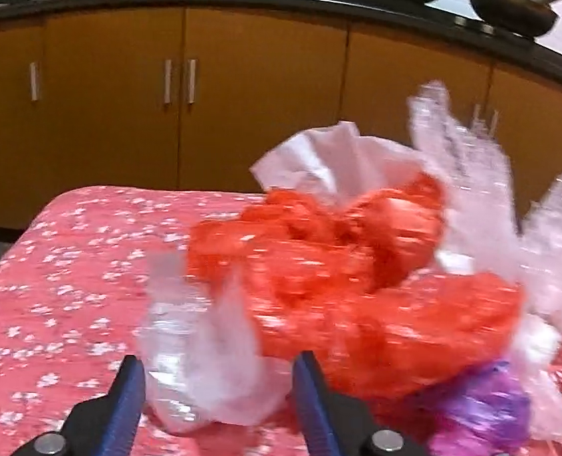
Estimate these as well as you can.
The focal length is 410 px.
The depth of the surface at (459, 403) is 161mm.
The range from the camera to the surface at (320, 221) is 278mm.
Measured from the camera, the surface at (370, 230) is 242mm away.
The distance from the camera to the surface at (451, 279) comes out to 187mm.
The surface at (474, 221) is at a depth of 229mm.
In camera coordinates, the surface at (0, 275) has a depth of 267mm.
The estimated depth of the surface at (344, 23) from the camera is 852mm.
